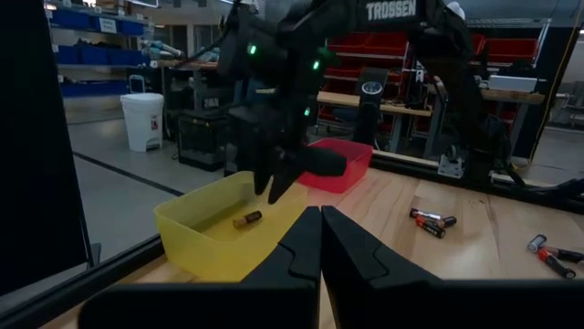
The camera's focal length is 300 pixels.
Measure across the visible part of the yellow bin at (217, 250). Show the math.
Physical size ≈ 19.7 cm
Edges: (166, 256), (306, 198)
Size in pixels = √((306 - 166)² + (256 - 198)²) = 152 px
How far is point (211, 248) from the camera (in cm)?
31.7
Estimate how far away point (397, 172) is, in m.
0.739
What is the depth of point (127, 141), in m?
3.670
